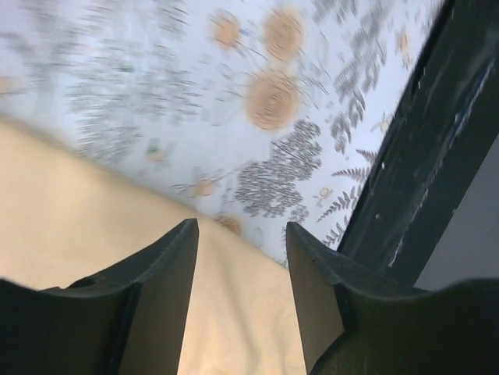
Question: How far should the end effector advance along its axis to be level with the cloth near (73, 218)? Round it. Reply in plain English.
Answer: The along-axis distance from the fingertips to the cloth near (73, 218) works out to 3 cm.

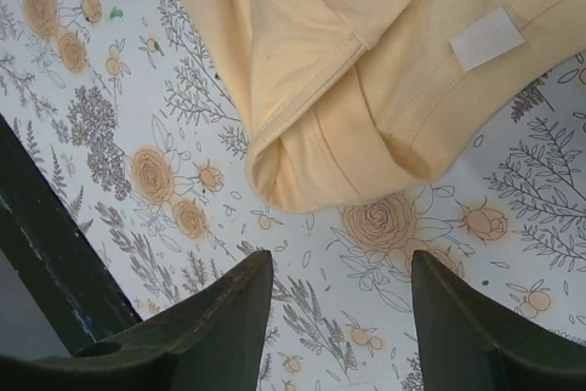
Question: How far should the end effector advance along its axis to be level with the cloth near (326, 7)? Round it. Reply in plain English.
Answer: The along-axis distance from the fingertips to the cloth near (326, 7) works out to 11 cm.

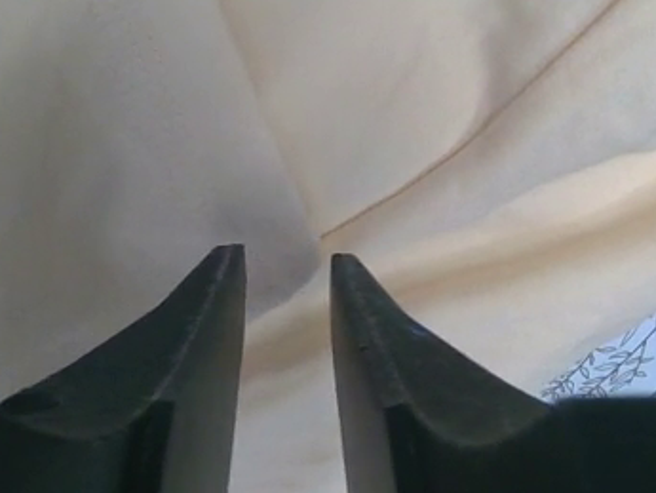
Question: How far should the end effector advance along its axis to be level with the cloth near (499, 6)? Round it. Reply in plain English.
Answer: The along-axis distance from the fingertips to the cloth near (499, 6) works out to 4 cm.

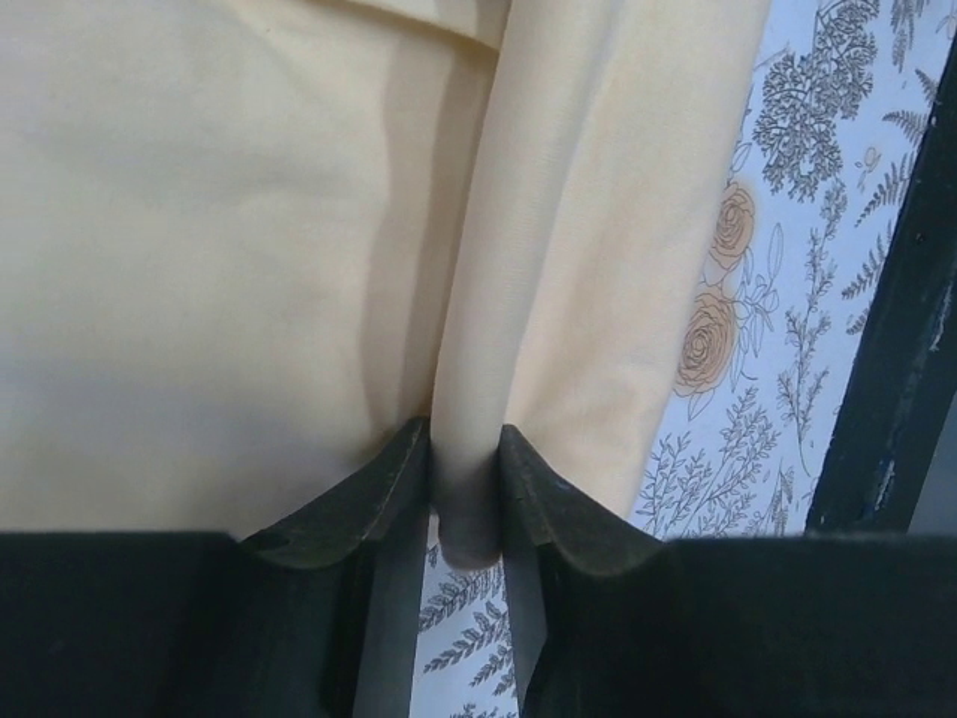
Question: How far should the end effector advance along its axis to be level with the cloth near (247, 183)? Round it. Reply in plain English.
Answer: The along-axis distance from the fingertips to the cloth near (247, 183) works out to 2 cm.

